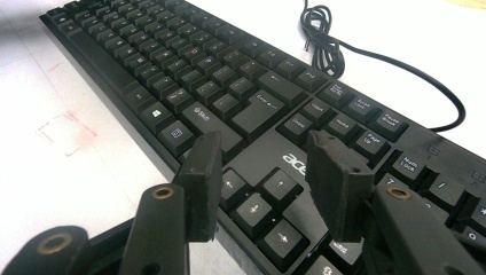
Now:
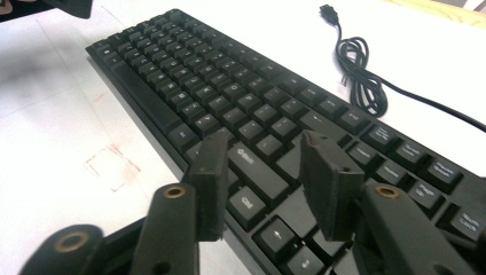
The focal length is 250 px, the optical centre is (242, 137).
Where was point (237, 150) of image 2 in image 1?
[194, 109]
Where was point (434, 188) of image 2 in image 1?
[381, 137]
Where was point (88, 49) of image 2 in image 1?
[43, 18]
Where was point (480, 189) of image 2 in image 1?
[424, 137]
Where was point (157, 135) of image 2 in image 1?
[113, 99]
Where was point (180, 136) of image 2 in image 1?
[136, 98]
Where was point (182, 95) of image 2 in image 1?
[141, 60]
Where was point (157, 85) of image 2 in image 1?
[115, 51]
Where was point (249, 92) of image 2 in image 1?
[210, 56]
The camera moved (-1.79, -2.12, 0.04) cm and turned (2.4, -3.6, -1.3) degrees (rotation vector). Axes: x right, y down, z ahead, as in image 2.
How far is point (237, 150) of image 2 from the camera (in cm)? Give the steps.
In image 1: (194, 109)
Lens distortion: small
Without the rotation = (194, 109) rotated by (-2.4, 3.6, 1.3) degrees = (211, 119)
Shift in y = 119 - 150 = -31 px
Pixels from centre = 119 - 137 = -18 px
Depth = (focal length * move down - pixels from centre * move ahead) / shift = (250 * (-2.12) - (-18) * 0.04) / (-31) = (-530 - (-0.72)) / (-31) = -529.28 / (-31) = 17.1 cm
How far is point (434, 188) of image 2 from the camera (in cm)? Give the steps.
In image 1: (381, 137)
Lens distortion: small
Without the rotation = (381, 137) rotated by (-2.4, 3.6, 1.3) degrees = (402, 151)
Shift in y = 151 - 188 = -37 px
Pixels from centre = 151 - 137 = 14 px
Depth = (focal length * move down - pixels from centre * move ahead) / shift = (250 * (-2.12) - 14 * 0.04) / (-37) = (-530 - 0.56) / (-37) = -530.56 / (-37) = 14.3 cm
